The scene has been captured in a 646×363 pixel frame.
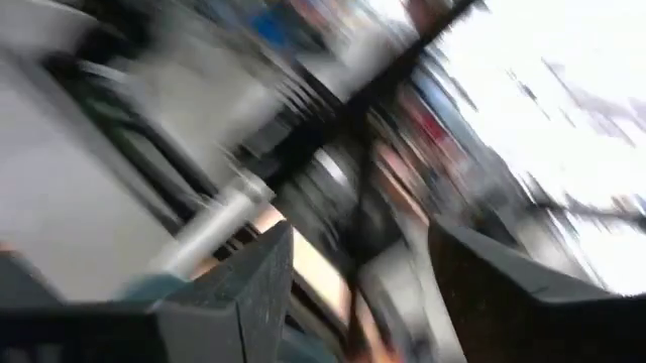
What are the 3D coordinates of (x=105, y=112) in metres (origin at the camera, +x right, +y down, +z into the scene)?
(-0.249, -0.080, 0.368)

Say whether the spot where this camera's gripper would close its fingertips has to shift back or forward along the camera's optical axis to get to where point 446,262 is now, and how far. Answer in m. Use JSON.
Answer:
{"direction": "back", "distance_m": 0.023}

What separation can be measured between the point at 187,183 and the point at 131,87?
0.469 ft

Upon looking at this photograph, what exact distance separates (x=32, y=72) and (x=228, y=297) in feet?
1.404

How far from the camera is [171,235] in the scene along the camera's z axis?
0.336 m

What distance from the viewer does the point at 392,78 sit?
0.295m

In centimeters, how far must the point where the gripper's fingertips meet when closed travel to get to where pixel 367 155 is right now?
22.7

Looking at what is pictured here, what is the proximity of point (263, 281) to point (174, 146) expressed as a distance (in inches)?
15.40

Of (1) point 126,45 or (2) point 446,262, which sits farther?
(1) point 126,45

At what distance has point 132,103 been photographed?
0.399 meters

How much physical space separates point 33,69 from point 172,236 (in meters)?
0.233

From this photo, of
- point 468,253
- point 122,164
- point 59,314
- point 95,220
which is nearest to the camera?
point 59,314

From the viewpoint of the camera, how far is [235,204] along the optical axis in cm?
32.1

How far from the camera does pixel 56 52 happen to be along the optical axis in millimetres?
357

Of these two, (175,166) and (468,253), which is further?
(175,166)

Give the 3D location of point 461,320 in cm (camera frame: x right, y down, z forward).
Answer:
(3.4, 3.4, 8.0)

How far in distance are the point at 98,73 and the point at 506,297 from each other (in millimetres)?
457

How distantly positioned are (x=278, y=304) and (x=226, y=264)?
22 millimetres

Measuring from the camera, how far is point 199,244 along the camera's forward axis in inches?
11.71

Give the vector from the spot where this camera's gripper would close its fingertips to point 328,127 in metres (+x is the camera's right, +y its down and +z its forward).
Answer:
(-0.006, -0.071, 0.202)

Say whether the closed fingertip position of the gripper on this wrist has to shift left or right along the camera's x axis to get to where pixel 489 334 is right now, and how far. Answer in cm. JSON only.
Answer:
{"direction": "right", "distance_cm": 2.5}

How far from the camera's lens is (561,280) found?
0.062 meters

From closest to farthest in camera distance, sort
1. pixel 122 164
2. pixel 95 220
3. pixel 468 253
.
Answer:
pixel 468 253, pixel 95 220, pixel 122 164

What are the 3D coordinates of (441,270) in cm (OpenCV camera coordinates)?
(3.2, 2.4, 8.9)

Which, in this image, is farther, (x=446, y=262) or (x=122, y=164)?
(x=122, y=164)

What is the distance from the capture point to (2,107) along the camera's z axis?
30.3 cm

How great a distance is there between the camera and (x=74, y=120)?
0.341 m
